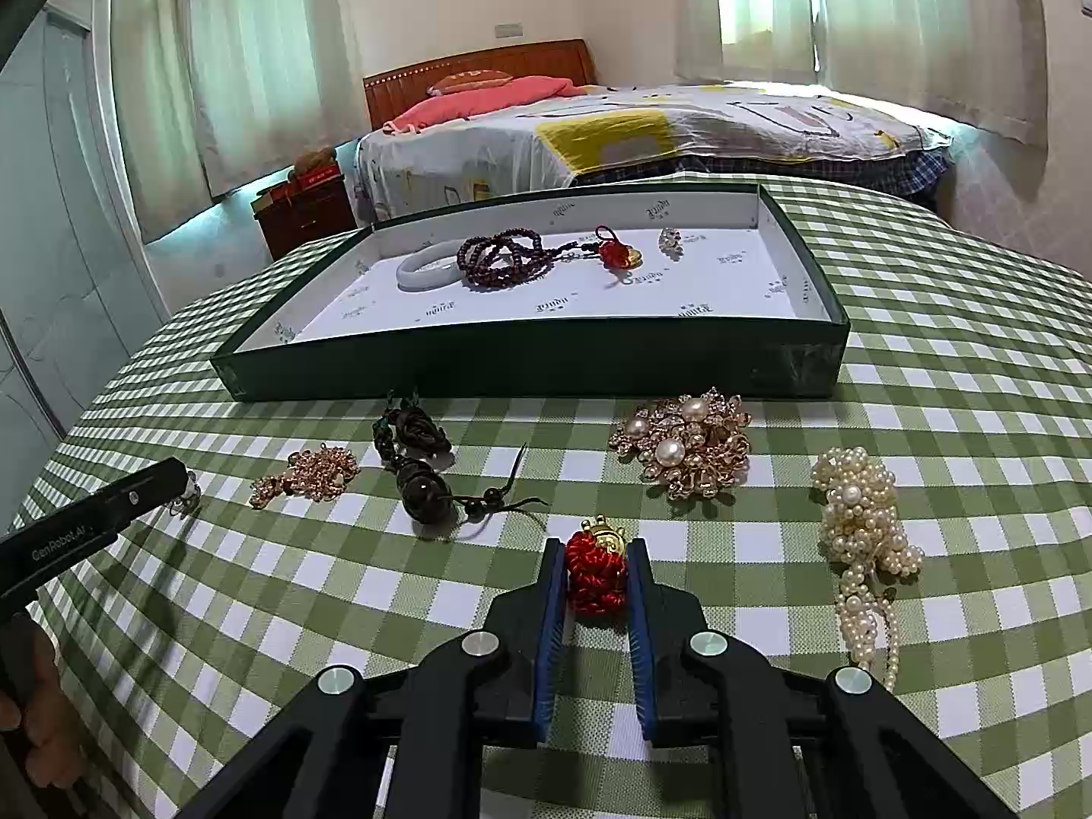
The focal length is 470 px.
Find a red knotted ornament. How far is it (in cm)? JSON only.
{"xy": [596, 575], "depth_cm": 11.8}
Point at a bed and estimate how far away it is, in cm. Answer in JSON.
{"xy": [672, 130], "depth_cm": 60.2}
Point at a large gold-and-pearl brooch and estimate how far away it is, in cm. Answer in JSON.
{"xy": [687, 438], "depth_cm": 15.0}
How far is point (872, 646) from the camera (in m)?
0.097
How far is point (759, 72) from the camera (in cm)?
135.9
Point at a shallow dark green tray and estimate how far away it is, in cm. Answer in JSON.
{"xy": [535, 362], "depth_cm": 18.0}
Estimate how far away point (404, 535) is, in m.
0.148
